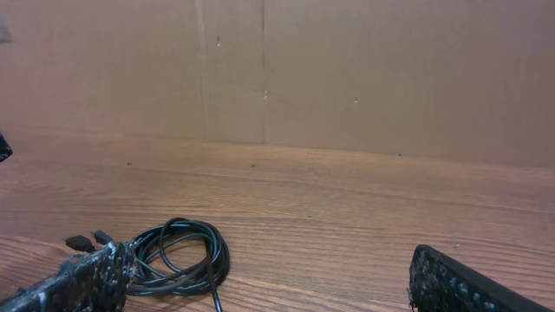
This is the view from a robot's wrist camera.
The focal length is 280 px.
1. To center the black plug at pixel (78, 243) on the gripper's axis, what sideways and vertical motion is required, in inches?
left: 10 in / down: 7 in
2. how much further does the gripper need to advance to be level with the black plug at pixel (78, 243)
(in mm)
about 206 mm
